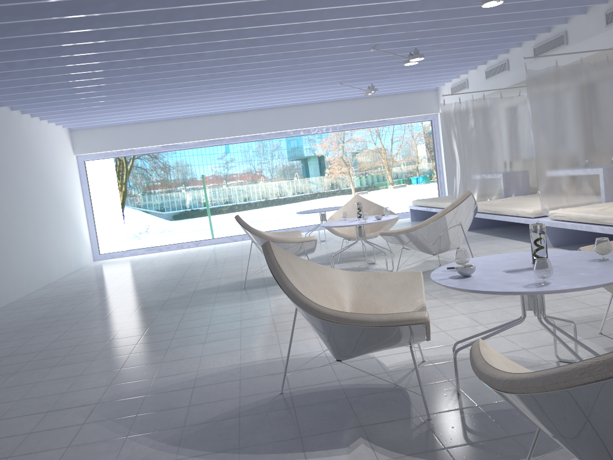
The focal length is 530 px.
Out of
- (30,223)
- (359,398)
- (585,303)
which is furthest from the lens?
(30,223)

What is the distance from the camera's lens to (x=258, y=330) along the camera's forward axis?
3794mm

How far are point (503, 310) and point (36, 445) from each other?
2.80 meters

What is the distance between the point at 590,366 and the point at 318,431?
1.34 metres

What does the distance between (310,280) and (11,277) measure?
5.37m

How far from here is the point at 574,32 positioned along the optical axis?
6149 mm

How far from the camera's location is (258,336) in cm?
366

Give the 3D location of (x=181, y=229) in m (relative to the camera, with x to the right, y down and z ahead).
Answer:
(-2.78, -0.02, 11.82)

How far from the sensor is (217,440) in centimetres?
221

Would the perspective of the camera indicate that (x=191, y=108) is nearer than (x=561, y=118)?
No

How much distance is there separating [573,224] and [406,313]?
365 cm

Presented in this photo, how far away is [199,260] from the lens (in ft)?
27.0

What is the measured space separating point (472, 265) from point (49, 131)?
822 cm

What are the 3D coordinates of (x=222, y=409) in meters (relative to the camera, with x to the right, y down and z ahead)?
(-0.40, 0.85, 2.51)

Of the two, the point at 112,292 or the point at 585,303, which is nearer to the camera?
the point at 585,303

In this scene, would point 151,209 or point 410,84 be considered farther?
point 151,209

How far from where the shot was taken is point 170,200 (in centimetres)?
1174

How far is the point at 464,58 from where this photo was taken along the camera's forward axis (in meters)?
7.60

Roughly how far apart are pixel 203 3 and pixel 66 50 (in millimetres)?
1708

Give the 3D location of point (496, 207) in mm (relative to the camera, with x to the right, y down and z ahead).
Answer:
(2326, -275, 6497)

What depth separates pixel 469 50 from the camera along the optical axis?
7.22 m

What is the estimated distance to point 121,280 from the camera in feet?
23.5

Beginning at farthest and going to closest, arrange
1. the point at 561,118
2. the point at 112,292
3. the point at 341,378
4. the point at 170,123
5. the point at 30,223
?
the point at 170,123, the point at 30,223, the point at 112,292, the point at 561,118, the point at 341,378
